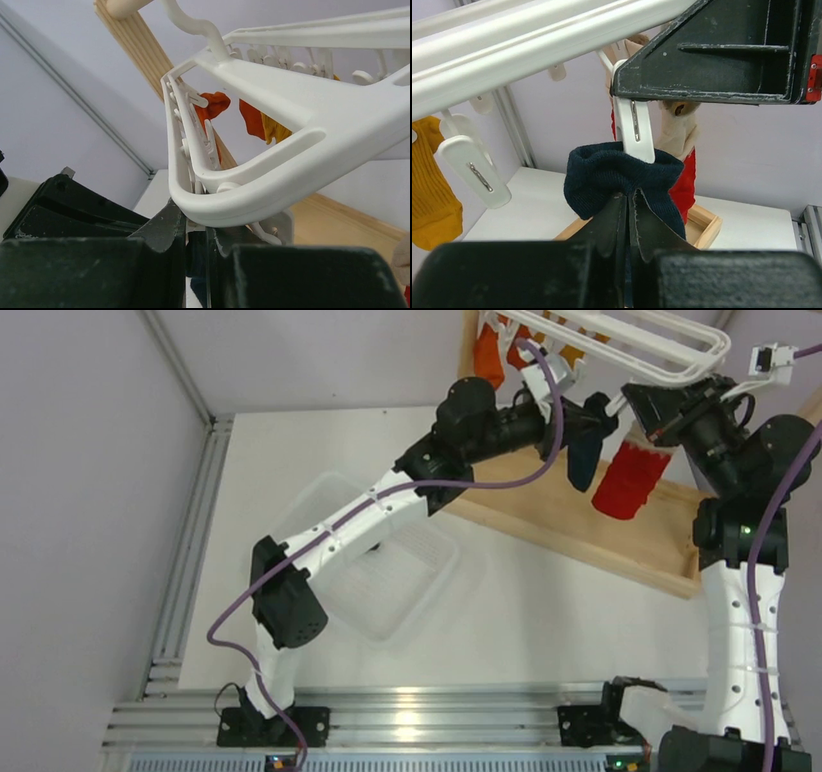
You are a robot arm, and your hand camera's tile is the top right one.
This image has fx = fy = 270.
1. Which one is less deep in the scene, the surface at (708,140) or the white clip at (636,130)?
From the camera's viewpoint, the closer of the surface at (708,140) and the white clip at (636,130) is the white clip at (636,130).
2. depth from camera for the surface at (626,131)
The estimated depth of the surface at (626,131) from the camera is 0.131 m.
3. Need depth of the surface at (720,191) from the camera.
The surface at (720,191) sits 0.642 m from the camera.
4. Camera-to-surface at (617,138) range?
From the lens, the surface at (617,138) is about 0.143 m away.
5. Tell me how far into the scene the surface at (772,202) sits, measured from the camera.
The z-distance from the camera to the surface at (772,202) is 0.621 m.
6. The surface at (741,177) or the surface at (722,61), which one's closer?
Comparing the surface at (722,61) with the surface at (741,177), the nearer to the camera is the surface at (722,61).
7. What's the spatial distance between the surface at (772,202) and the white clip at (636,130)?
The white clip at (636,130) lies at a distance from the surface at (772,202) of about 0.615 m.
